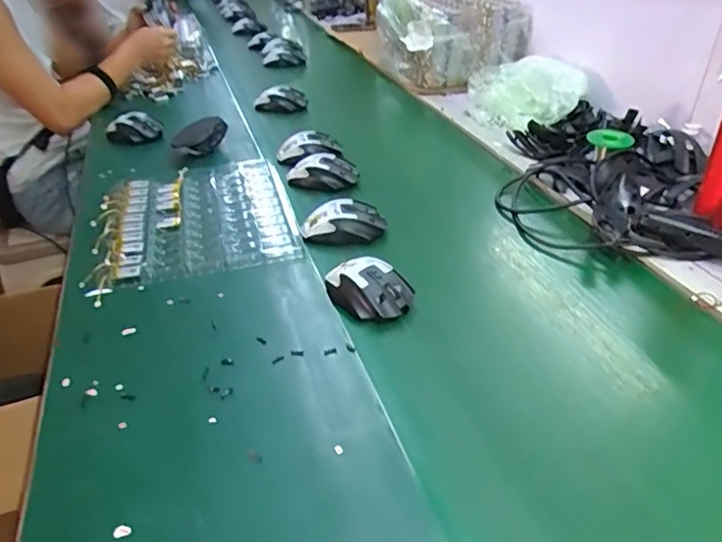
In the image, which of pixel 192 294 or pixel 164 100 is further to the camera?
pixel 164 100

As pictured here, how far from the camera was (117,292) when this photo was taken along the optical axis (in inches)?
26.38

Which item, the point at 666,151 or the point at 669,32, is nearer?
the point at 666,151

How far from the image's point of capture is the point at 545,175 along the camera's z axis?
2.995 feet

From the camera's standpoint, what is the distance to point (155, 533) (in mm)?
425

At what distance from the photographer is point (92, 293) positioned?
670 millimetres

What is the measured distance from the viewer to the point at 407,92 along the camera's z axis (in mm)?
1459

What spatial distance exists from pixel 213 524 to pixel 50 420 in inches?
7.44

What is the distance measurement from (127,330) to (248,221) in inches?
9.69

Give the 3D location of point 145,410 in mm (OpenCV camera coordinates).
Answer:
(-200, 129, 518)

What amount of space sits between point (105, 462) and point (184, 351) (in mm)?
138

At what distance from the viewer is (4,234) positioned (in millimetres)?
1326

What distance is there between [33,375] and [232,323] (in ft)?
3.28

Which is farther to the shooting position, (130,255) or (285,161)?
(285,161)

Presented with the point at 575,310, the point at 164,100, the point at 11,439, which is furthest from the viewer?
the point at 164,100

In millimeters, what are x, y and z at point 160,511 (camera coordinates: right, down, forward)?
(-156, 188, 436)

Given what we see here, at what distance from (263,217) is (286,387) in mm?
330

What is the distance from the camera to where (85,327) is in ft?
2.00

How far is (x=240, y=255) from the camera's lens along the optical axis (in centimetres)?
73.4

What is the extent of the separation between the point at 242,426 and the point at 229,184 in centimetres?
48.8

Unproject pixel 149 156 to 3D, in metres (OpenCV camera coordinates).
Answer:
(-0.379, -0.205, 1.002)

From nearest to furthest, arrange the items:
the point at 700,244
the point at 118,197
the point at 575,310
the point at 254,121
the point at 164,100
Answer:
the point at 575,310
the point at 700,244
the point at 118,197
the point at 254,121
the point at 164,100

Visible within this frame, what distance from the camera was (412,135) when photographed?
1489 mm
